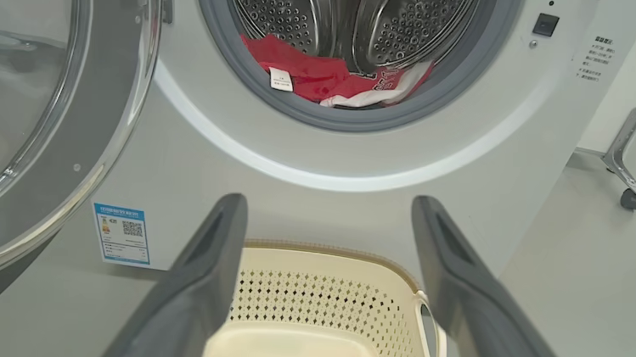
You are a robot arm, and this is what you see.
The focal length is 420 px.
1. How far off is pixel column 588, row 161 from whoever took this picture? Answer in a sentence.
Pixel column 588, row 161 sits about 111cm away.
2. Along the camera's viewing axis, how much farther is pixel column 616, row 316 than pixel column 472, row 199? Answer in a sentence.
It's 22cm deeper.
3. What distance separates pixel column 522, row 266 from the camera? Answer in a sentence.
It's 73cm away.
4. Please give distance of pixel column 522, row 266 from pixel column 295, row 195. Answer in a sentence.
My estimate is 49cm.
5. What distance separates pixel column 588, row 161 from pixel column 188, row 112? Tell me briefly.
Looks like 111cm.
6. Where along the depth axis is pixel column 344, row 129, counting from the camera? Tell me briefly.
About 43cm.
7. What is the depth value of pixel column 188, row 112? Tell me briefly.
42cm.
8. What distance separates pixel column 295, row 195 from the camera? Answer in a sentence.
I'd say 47cm.
